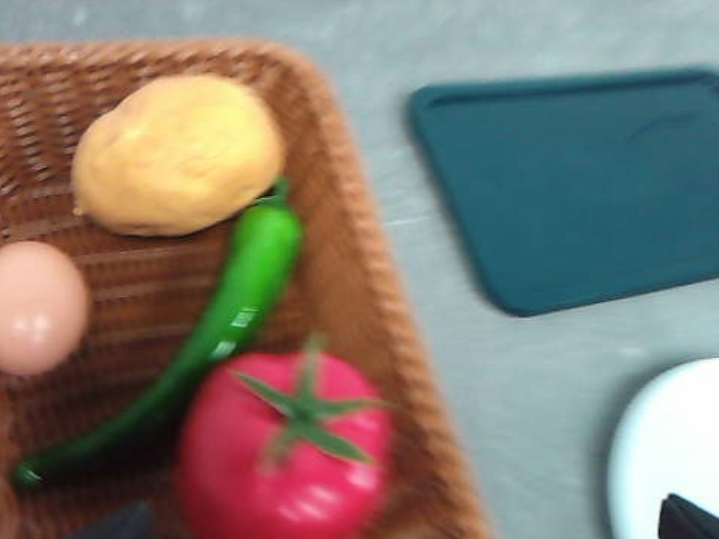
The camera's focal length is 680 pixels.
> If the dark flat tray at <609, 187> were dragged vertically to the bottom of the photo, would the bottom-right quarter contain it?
yes
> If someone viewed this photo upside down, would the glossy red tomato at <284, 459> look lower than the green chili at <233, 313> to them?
no
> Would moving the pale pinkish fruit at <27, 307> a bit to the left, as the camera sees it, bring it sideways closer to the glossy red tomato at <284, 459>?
no
